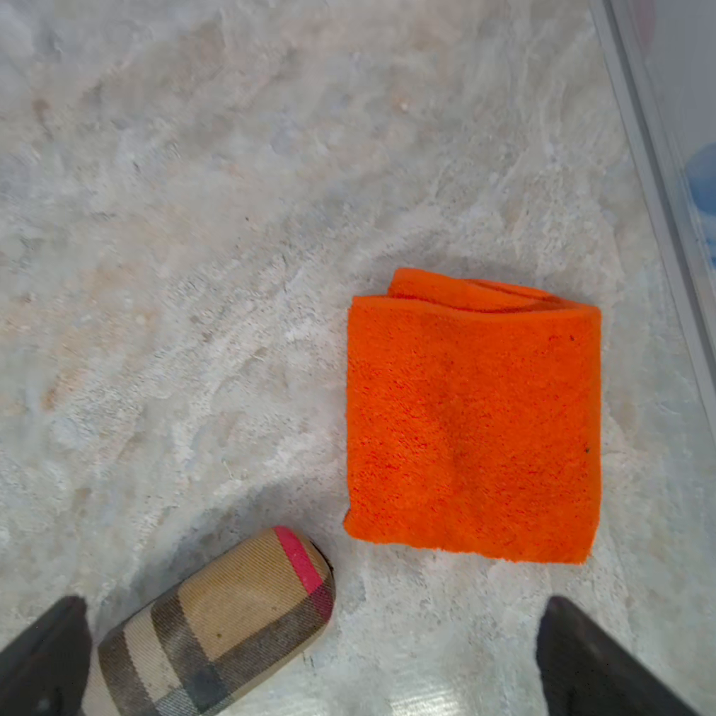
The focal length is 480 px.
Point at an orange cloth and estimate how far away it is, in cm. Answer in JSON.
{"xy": [472, 359], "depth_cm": 27.0}
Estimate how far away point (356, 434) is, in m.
0.263
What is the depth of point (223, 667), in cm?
24.8
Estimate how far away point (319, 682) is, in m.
0.277
